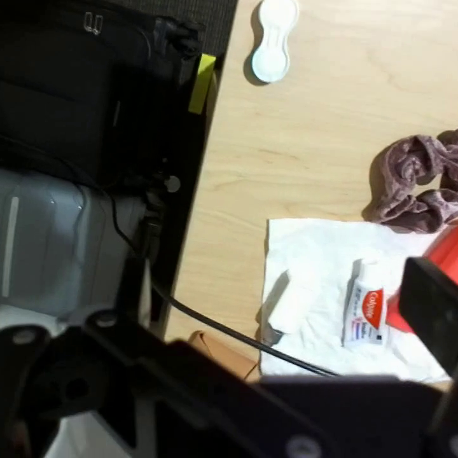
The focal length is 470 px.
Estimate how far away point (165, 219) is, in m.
1.145
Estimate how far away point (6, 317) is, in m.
1.166
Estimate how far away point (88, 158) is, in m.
0.947
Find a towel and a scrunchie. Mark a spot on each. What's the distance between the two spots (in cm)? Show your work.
Towel: at (316, 245), depth: about 43.3 cm
Scrunchie: at (455, 154), depth: about 36.9 cm
Offset across the image: about 11.9 cm
Depth offset = 43.3 - 36.9 = 6.4 cm
Total distance = sqrt(offset across the image^2 + depth offset^2) = sqrt(11.9^2 + 6.4^2) = 13.5 cm
